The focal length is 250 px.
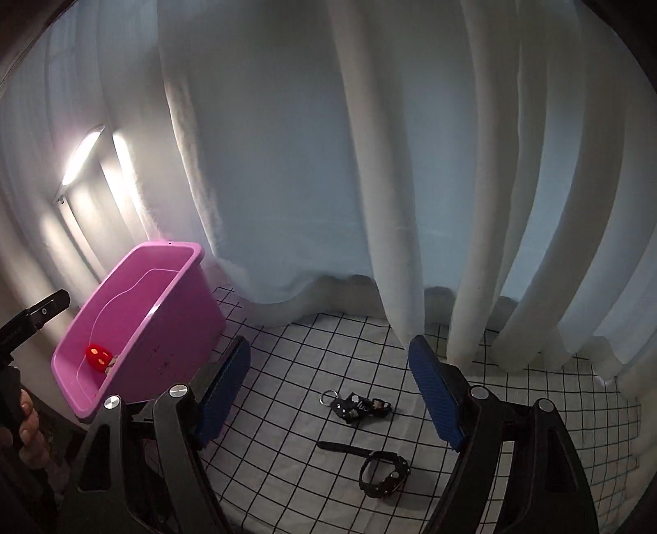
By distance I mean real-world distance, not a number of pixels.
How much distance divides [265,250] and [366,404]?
0.275 meters

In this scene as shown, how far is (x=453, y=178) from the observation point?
269mm

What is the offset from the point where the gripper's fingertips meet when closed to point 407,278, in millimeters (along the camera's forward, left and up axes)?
(166, -91, 37)

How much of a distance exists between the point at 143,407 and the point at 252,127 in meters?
0.315

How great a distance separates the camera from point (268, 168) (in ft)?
1.018

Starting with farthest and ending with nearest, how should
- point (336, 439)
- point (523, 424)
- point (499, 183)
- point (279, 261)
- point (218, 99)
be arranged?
point (279, 261), point (336, 439), point (218, 99), point (499, 183), point (523, 424)

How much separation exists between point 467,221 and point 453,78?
0.611 ft

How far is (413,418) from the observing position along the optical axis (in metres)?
0.321

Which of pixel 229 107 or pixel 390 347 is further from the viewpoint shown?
pixel 390 347

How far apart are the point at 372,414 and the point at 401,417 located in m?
0.048

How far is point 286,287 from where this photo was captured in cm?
43.7

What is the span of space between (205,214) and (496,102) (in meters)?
0.365

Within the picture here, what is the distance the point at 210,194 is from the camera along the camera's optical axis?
0.298 meters

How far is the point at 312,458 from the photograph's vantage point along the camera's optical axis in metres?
0.297

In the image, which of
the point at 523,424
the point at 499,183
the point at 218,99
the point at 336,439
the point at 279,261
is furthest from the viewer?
the point at 279,261

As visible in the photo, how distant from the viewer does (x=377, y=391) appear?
0.364 metres

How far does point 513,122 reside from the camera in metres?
0.133

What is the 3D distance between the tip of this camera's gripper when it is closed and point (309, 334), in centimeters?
34.1

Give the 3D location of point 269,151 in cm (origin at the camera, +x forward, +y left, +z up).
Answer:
(29.7, 8.1, 16.8)

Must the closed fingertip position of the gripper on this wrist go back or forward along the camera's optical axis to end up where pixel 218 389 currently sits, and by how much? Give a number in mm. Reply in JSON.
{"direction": "back", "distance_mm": 53}

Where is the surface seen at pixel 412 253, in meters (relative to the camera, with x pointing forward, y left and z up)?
(0.267, -0.090, 0.028)

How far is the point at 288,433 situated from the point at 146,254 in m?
0.466

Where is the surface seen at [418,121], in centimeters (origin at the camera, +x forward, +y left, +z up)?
(23.5, -10.0, 17.9)

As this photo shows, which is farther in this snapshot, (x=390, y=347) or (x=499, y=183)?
(x=390, y=347)

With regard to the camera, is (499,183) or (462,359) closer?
(499,183)

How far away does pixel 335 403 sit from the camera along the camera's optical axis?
13.84 inches

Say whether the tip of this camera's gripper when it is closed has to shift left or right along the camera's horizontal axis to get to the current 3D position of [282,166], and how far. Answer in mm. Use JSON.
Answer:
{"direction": "left", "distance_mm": 67}
